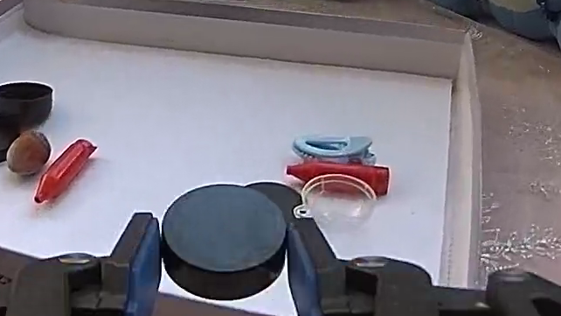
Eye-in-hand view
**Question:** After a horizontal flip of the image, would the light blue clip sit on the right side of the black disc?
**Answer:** no

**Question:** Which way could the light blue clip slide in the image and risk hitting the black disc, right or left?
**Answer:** left

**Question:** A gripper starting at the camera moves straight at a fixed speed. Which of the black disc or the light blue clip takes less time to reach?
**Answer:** the black disc

